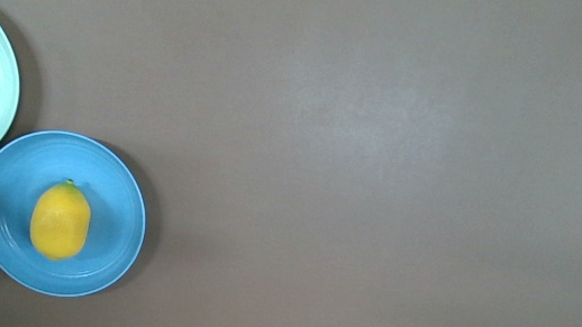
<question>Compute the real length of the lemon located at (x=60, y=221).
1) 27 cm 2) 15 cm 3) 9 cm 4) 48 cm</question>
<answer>3</answer>
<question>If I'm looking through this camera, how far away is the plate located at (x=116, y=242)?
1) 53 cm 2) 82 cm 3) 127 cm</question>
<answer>1</answer>
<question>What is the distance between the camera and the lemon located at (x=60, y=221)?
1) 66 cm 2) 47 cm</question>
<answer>2</answer>
